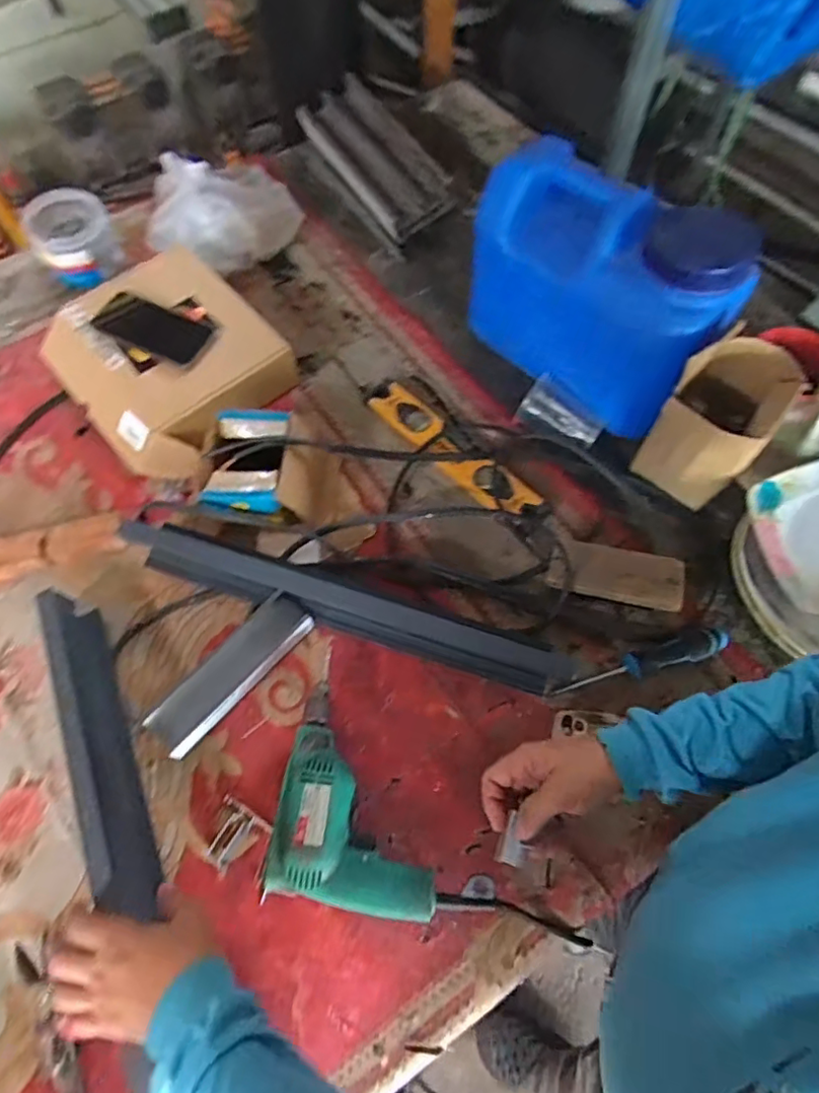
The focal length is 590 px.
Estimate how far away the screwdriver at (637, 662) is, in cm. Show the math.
Opposite edges: (548, 696), (729, 636)
Physical span across the view ≈ 20.5 cm
Span in the image = √((729 − 548)² + (696 − 636)²) = 191 px
Depth = focal length × physical span / span in the image = 590 × 20.5 / 191 = 63.3 cm
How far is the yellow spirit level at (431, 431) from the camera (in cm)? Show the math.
Opposite edges: (376, 388), (523, 512)
Physical span across the view ≈ 24.8 cm
Span in the image = √((523 − 376)² + (512 − 388)²) = 192 px
Depth = focal length × physical span / span in the image = 590 × 24.8 / 192 = 76.2 cm
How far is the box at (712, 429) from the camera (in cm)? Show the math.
Opposite edges: (791, 326), (676, 501)
Physical span across the view ≈ 23.7 cm
Span in the image = √((791 − 676)² + (501 − 326)²) = 209 px
Depth = focal length × physical span / span in the image = 590 × 23.7 / 209 = 66.9 cm
